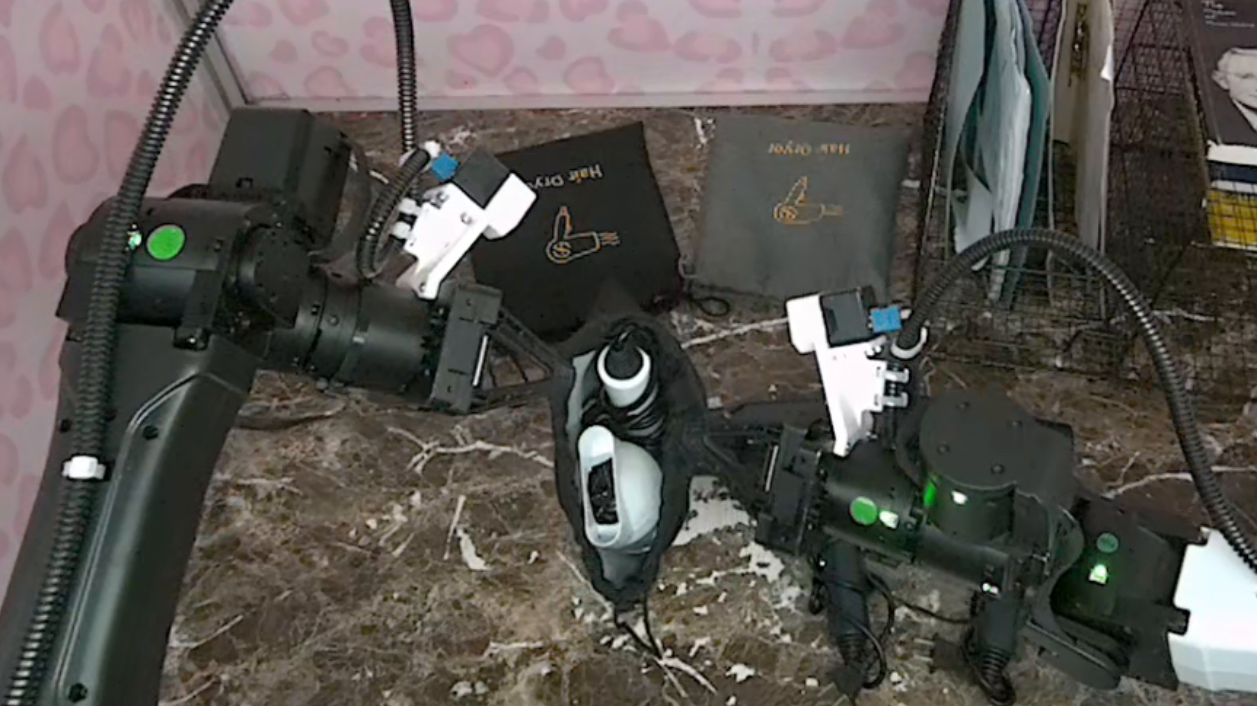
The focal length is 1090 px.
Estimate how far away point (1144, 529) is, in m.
0.56
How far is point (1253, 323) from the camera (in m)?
1.04
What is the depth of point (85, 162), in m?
1.00
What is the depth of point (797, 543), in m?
0.59
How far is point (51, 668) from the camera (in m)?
0.39
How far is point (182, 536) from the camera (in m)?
0.44
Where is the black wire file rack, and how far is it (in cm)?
(1250, 173), 92.0 cm
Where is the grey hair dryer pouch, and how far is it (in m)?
(791, 208), 1.136 m
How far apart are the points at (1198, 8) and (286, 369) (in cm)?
84.9
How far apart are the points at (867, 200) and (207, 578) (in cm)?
69.6
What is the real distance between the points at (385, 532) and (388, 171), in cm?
41.2
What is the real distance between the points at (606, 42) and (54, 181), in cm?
55.2
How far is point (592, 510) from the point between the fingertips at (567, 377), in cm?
8.7
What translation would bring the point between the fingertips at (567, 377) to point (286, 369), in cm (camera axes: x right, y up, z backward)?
-12.8, 2.2, 10.1
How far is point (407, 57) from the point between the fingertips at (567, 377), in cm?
20.7
